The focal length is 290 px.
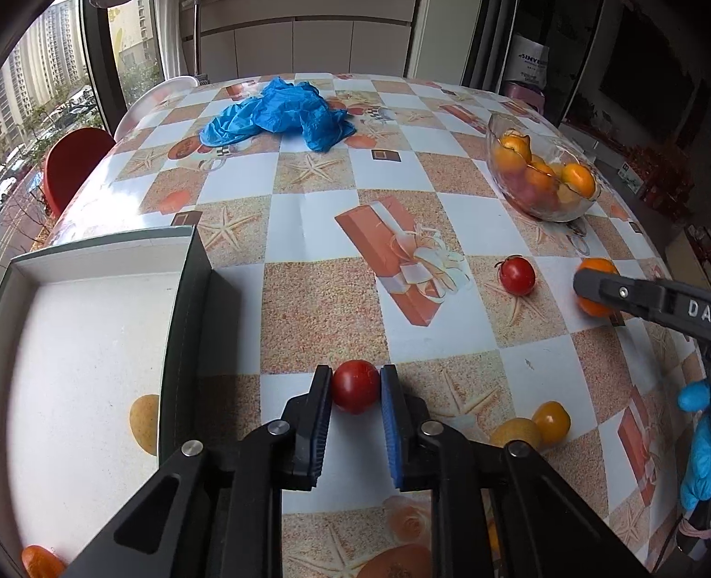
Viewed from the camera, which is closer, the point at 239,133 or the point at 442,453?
the point at 442,453

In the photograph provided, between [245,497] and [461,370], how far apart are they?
0.379ft

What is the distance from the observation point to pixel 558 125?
1528mm

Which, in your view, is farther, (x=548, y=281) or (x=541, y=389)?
(x=548, y=281)

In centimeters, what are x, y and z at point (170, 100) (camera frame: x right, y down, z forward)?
(-31.3, -32.5, 32.9)

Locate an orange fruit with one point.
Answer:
[39, 564]

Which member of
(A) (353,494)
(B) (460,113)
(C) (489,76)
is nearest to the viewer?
(A) (353,494)

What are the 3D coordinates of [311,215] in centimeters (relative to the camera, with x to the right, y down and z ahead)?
(-2.9, -4.9, 18.4)

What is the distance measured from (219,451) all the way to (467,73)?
163.4cm

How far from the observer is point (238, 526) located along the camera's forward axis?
4.0 cm

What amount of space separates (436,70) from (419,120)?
3.960ft

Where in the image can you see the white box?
[100, 261]

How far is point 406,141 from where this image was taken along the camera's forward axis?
25.8 cm

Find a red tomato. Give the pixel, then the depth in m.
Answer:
[355,392], 0.107 m

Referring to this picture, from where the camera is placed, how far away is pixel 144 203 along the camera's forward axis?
0.187 metres

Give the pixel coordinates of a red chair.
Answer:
[72, 164]

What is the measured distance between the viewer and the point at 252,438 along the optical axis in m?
0.070

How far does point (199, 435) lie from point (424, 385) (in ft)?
0.357

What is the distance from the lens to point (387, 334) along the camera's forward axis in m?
0.140

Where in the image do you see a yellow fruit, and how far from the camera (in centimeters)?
[144,424], 8.3 centimeters

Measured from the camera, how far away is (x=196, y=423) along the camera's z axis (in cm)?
10.7

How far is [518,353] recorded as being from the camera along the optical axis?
139mm
